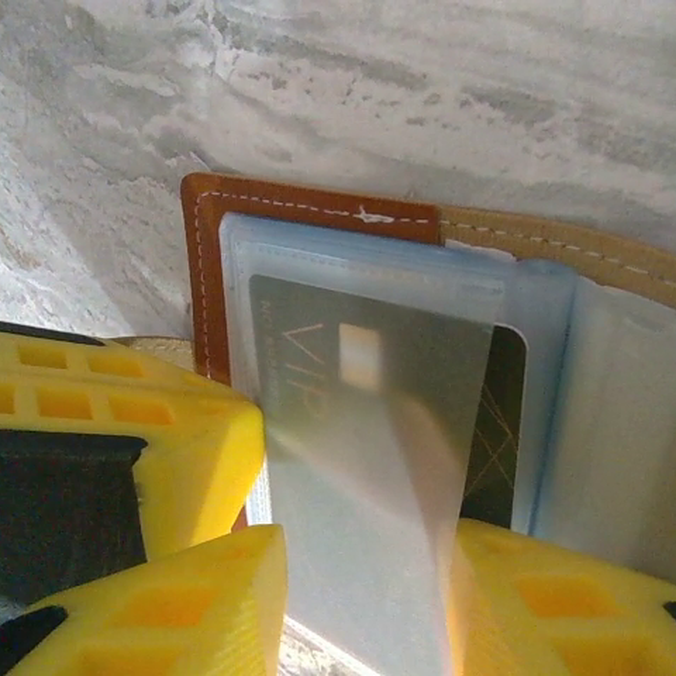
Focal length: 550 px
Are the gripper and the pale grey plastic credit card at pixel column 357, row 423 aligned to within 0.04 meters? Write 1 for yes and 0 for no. 1
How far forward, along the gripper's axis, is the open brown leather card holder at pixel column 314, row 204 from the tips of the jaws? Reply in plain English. Moving straight along its axis, the tool tip reaches the level of the open brown leather card holder at pixel column 314, row 204 after 1 inch.
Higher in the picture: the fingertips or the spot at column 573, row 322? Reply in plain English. The spot at column 573, row 322 is higher in the picture.
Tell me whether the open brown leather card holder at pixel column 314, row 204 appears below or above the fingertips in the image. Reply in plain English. In the image, the open brown leather card holder at pixel column 314, row 204 is above the fingertips.
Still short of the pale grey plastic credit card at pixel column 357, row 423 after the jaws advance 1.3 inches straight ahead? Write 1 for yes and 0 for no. 0
